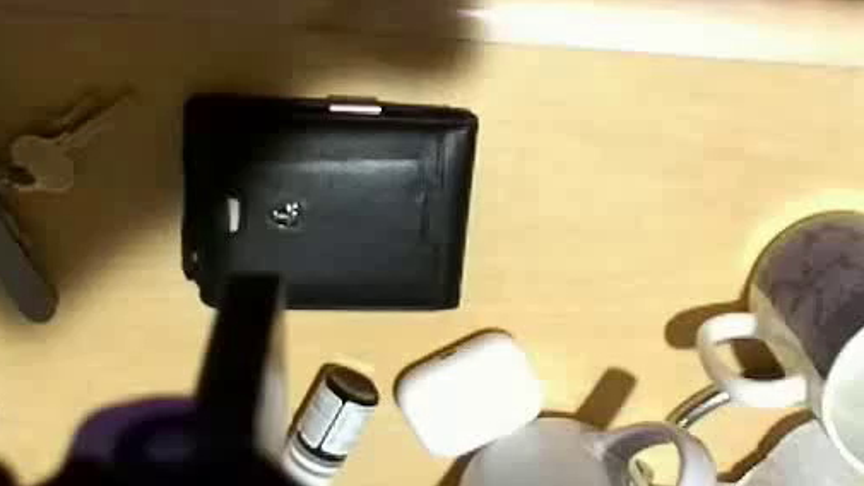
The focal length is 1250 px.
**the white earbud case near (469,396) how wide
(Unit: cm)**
6.0

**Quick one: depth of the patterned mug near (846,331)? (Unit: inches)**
18.7

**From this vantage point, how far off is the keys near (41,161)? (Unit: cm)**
50.9

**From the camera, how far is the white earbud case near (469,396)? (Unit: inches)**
21.3

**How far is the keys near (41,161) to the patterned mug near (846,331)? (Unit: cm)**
32.2

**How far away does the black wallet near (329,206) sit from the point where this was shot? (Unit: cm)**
50.5

